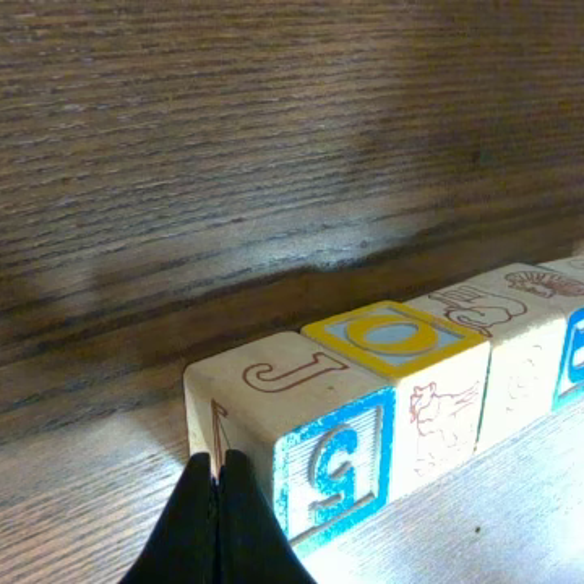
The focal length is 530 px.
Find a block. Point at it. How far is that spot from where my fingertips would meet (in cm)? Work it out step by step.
Where the fingertips would meet: at (216, 479), depth: about 9.5 cm
Block: at (409, 346), depth: about 11.0 cm
Forward = object depth - fingertip depth = 11.0 - 9.5 = 1.5 cm
Right of the fingertips: about 4.0 cm
Down from the fingertips: about -2.3 cm
Straight-line distance = sqrt(forward^2 + right^2 + down^2) = sqrt(1.5^2 + 4.0^2 + (-2.3)^2) = 4.9 cm
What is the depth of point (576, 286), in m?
0.14
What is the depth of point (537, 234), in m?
0.17
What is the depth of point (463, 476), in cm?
18.9
